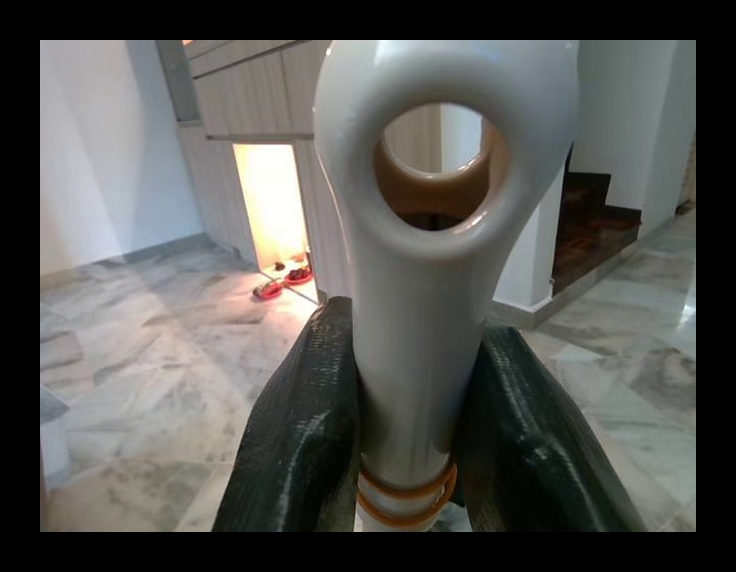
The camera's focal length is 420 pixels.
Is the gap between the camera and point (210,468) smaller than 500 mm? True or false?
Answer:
False
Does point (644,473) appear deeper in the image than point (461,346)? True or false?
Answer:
True
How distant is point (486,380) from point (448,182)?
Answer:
About 33 mm
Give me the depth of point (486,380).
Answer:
About 70 mm
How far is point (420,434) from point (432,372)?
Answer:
About 16 mm
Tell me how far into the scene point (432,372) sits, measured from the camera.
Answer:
About 64 mm
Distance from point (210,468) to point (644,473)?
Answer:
About 1038 mm
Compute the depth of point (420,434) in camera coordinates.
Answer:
About 73 mm
